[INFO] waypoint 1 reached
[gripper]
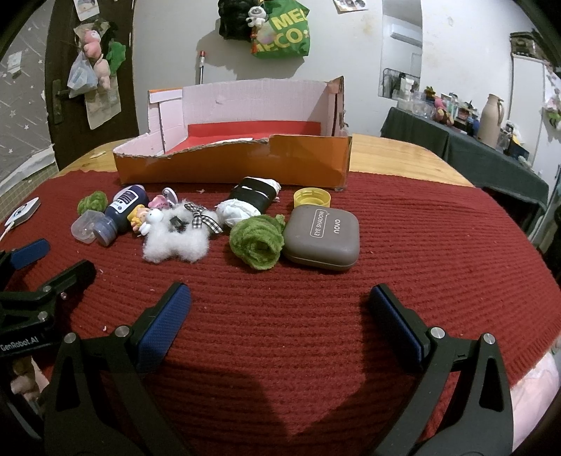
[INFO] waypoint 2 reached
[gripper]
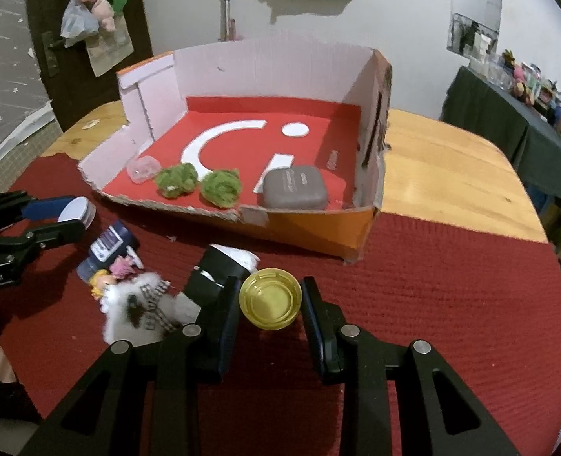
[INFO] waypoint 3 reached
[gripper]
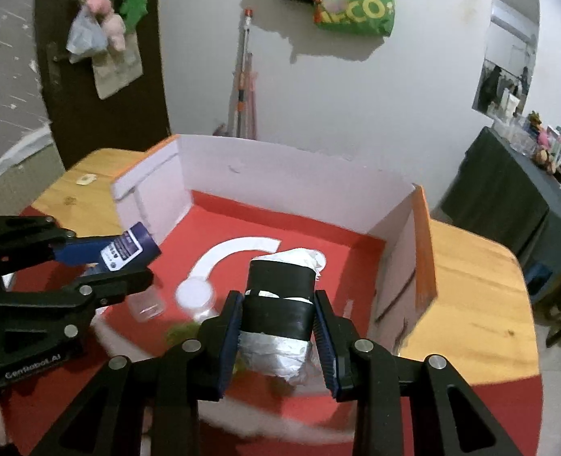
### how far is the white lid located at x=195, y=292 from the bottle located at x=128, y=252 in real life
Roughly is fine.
Straight line: 12 centimeters.

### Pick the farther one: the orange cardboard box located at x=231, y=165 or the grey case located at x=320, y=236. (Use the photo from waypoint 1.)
The orange cardboard box, I'd say.

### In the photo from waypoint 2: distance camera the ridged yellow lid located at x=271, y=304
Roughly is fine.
11 centimeters, roughly.

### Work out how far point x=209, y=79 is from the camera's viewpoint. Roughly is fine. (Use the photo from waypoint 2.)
Approximately 30 centimeters.

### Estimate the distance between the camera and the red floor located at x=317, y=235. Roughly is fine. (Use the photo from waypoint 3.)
About 30 centimeters.

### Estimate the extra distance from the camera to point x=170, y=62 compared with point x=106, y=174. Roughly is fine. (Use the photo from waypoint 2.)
That's about 4 centimeters.

